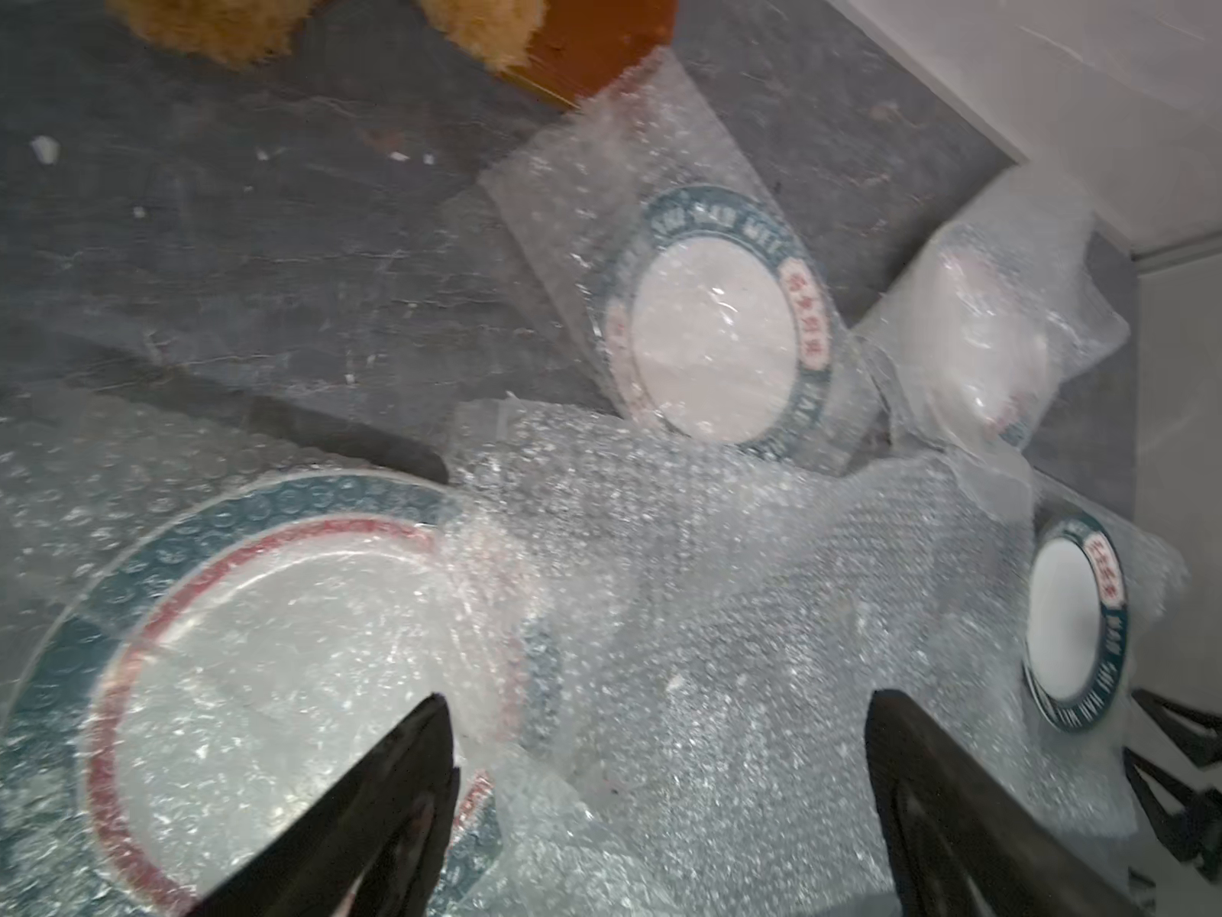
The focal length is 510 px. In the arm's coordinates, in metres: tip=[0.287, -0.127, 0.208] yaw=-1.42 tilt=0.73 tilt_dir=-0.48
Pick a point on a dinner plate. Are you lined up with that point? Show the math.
Dinner plate: pixel (328, 597)
Going straight down, the gripper lands at: (490, 585)
Gap right in the image ≈ -0.072 m
Gap up in the image ≈ 0.001 m
Image right, in the arm's axes = (cos(yaw), sin(yaw)) = (cos(-1.42), sin(-1.42)) = (0.150, -0.989)
Image up, in the arm's axes = (-sin(yaw), cos(yaw)) = (0.989, 0.150)
Move = gap right * image right + gap up * image up = -0.072 * (0.150, -0.989) + 0.001 * (0.989, 0.150) = (-0.010, 0.071) m
Target = tip + move = (0.287, -0.127) + (-0.010, 0.071) = (0.277, -0.056) m
Distance to move = sqrt((-0.010)^2 + 0.071^2) = 0.072 m
Lined up (within 0.02 m)? 0.072 >= 0.02, so no
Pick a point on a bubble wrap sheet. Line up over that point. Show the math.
Bubble wrap sheet: pixel (761, 590)
Going straight down, the gripper lands at: (490, 585)
Gap right in the image ≈ 0.177 m
Gap up in the image ≈ -0.015 m
Image right, in the arm's axes = (cos(yaw), sin(yaw)) = (cos(-1.42), sin(-1.42)) = (0.150, -0.989)
Image up, in the arm's axes = (-sin(yaw), cos(yaw)) = (0.989, 0.150)
Move = gap right * image right + gap up * image up = 0.177 * (0.150, -0.989) + (-0.015) * (0.989, 0.150) = (0.012, -0.177) m
Target = tip + move = (0.287, -0.127) + (0.012, -0.177) = (0.299, -0.304) m
Distance to move = sqrt(0.012^2 + (-0.177)^2) = 0.177 m
Lined up before moving (within 0.02 m)? 0.177 >= 0.02, so no
